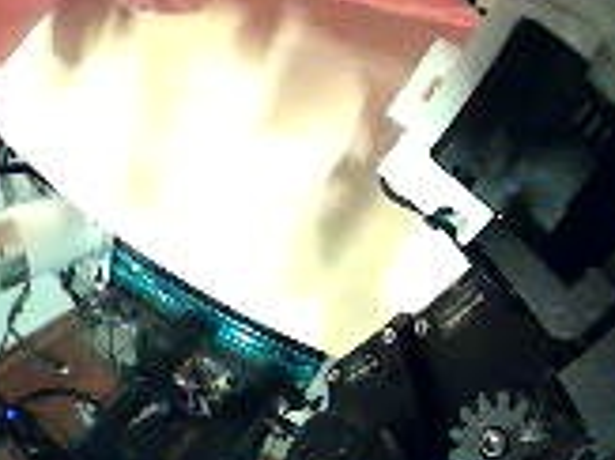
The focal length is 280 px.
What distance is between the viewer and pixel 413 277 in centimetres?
22.4

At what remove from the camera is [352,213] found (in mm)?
217

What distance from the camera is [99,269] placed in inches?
14.39

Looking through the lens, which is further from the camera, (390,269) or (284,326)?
(284,326)

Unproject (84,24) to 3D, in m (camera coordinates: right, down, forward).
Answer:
(-0.257, -0.219, 0.210)

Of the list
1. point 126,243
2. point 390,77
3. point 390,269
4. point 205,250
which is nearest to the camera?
point 390,77

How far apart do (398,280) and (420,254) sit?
0.094 feet

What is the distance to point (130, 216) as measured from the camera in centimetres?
27.2

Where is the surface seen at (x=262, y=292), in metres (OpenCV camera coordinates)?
(-0.041, 0.058, 0.260)

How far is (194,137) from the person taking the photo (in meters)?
0.226

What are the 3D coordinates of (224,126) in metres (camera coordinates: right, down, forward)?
(-0.069, -0.083, 0.217)

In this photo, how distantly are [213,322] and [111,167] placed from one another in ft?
0.721

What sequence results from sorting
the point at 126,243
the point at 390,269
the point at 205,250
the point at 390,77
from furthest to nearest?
the point at 126,243 → the point at 205,250 → the point at 390,269 → the point at 390,77

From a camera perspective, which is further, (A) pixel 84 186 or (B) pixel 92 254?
(B) pixel 92 254

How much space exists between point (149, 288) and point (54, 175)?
19.9 centimetres

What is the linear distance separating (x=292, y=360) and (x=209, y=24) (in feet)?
1.196

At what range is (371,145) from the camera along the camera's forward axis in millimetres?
197

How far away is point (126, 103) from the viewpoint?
23.1 cm

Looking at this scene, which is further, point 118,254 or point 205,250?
point 118,254

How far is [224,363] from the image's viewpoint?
373 mm

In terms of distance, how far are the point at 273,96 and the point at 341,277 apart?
0.510 ft

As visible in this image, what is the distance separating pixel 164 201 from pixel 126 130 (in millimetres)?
84

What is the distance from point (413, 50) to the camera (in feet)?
0.549
